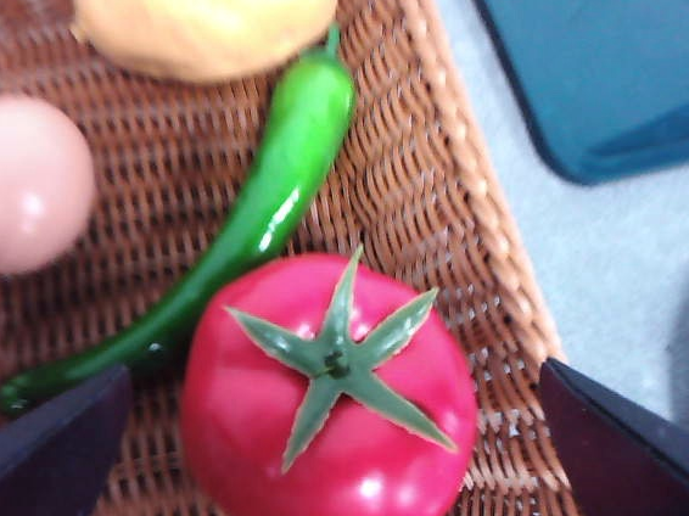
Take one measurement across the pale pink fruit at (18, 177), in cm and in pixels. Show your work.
Physical size ≈ 5.6 cm
Edges: (18, 95), (18, 274)
Apparent size = 274 - 95 = 179 px
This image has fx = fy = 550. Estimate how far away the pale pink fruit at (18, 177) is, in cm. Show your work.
Depth = focal length * physical size / apparent size = 550 * 5.6 / 179 = 17.2 cm
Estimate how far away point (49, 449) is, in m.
0.093
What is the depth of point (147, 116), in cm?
22.1
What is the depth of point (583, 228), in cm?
25.9
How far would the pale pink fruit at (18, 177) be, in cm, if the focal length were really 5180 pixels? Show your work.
Depth = focal length * physical size / apparent size = 5180 * 5.6 / 179 = 162.1 cm
